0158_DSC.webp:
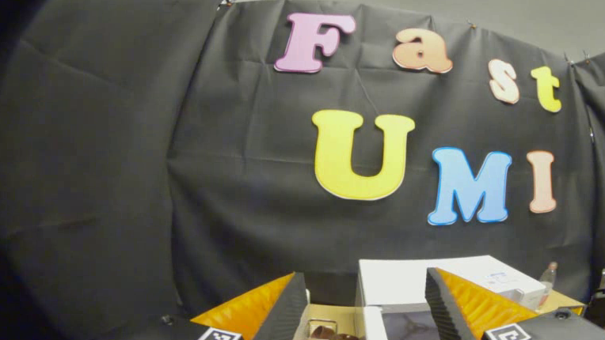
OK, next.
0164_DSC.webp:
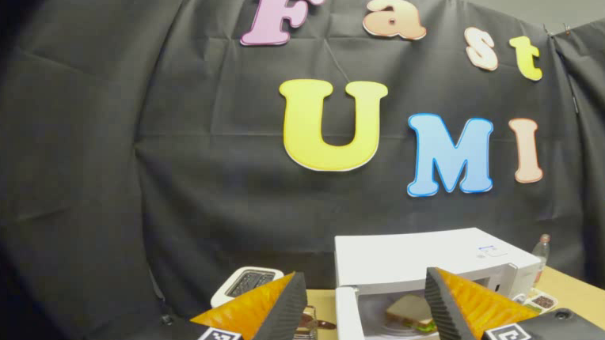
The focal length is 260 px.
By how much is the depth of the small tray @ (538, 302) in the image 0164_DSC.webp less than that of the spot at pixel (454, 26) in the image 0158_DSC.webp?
42.3 cm

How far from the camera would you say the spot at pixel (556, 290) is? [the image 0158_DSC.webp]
about 57.1 cm

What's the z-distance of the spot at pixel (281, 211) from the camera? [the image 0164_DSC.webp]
about 78.0 cm

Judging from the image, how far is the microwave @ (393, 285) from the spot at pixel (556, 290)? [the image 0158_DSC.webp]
about 98.3 cm

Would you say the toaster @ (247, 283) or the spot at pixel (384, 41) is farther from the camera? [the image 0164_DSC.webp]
the spot at pixel (384, 41)

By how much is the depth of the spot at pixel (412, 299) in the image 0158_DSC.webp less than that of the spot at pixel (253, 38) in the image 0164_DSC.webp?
41.0 cm

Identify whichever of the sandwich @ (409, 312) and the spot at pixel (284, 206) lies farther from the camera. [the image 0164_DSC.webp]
the spot at pixel (284, 206)

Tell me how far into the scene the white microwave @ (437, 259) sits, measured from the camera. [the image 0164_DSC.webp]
about 43.9 cm

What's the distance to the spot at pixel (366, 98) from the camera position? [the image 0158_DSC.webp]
about 86.3 cm

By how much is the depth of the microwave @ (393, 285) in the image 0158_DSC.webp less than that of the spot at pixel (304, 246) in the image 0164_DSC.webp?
29.0 cm

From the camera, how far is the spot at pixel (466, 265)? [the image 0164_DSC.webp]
about 38.2 cm

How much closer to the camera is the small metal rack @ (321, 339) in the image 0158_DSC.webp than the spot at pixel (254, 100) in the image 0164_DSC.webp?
31.8 cm

